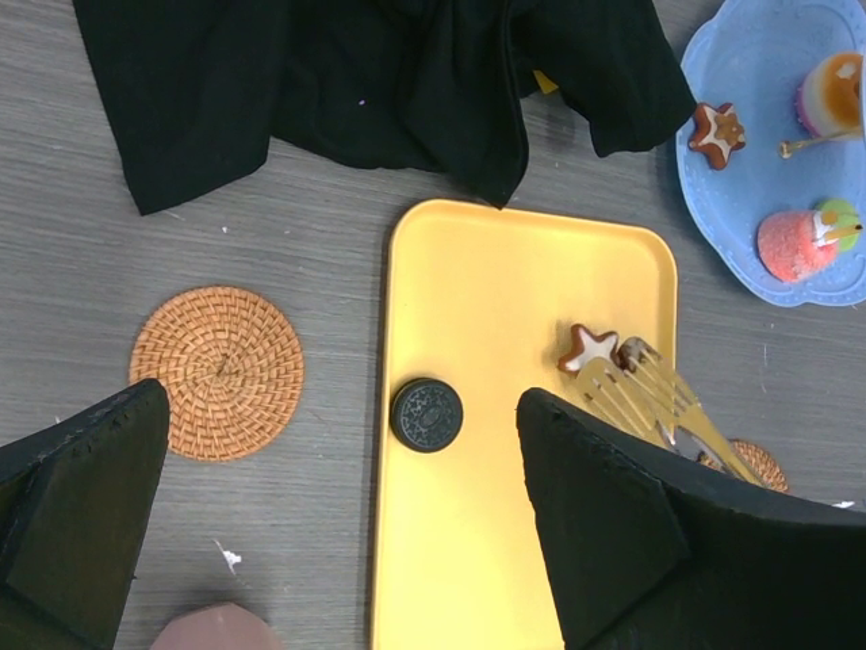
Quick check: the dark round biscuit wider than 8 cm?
no
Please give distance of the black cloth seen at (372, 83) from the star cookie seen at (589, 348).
Around 22.2 cm, point to point.
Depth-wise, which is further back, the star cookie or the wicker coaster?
The star cookie, by depth.
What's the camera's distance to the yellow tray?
Around 37.6 cm.
